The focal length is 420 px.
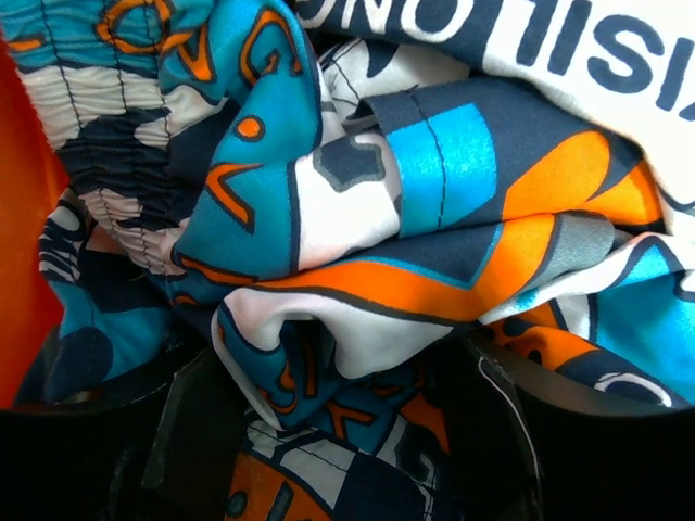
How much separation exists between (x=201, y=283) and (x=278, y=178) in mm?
29

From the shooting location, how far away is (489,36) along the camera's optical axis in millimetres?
71

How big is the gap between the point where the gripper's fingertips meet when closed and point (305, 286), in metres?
0.071

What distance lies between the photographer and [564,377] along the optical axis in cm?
8.7

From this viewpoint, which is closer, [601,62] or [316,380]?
[601,62]

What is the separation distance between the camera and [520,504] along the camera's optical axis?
75mm

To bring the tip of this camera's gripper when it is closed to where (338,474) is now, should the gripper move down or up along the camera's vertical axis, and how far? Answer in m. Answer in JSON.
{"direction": "down", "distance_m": 0.038}

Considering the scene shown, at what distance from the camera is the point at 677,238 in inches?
3.34

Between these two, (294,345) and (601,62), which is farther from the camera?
(294,345)

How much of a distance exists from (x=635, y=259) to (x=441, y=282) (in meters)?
0.042

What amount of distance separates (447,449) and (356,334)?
5.4 cm

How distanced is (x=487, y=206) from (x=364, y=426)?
7.1cm

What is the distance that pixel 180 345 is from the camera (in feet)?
0.342

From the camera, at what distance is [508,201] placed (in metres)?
0.077

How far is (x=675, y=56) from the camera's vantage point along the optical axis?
0.074 metres

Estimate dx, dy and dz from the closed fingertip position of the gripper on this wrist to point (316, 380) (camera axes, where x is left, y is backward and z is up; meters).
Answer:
(0.006, 0.047, -0.009)

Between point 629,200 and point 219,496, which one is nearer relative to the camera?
point 629,200

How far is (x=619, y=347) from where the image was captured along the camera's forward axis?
0.105 metres

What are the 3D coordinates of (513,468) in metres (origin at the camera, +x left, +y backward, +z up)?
(-0.030, -0.077, -0.037)

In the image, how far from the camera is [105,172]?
0.273 feet

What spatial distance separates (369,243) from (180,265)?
0.040m

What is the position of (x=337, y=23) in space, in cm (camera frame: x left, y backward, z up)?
(0.2, -7.6, 4.3)

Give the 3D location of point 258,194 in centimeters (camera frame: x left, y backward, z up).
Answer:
(1.6, -7.6, 1.3)

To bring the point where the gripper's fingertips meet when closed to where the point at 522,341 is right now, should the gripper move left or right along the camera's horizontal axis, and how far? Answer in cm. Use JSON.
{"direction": "right", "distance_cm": 4.3}
